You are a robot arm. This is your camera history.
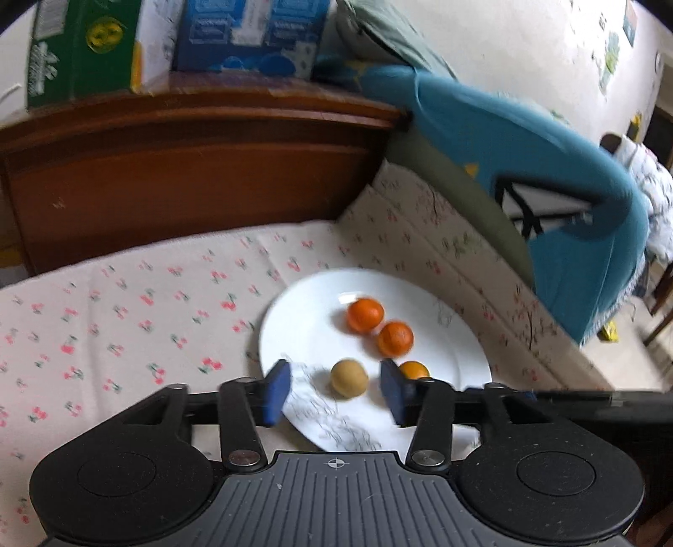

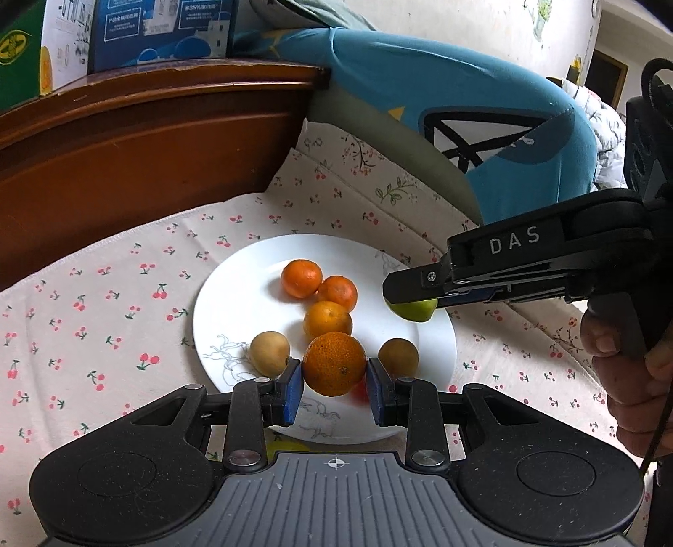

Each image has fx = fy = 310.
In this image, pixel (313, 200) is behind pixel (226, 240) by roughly 2.1 inches.
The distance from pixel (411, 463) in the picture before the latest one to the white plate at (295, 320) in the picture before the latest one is 8.4 inches.
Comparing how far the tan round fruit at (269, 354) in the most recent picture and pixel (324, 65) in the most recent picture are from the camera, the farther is pixel (324, 65) in the most recent picture.
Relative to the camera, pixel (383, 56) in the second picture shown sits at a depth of 9.8 inches.
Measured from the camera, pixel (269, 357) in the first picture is 8.9 inches away.
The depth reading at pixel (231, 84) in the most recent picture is 9.8 inches.
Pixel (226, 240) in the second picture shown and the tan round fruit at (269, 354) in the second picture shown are 6.3 inches apart.
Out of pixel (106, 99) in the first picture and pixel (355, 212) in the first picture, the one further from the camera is pixel (355, 212) in the first picture.
